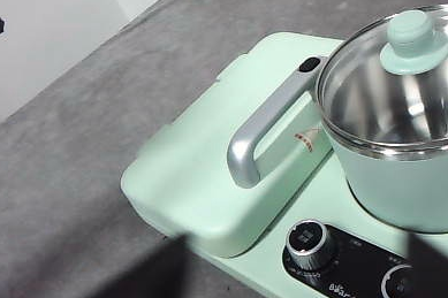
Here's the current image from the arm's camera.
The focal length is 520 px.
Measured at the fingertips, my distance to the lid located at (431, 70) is 27 cm.
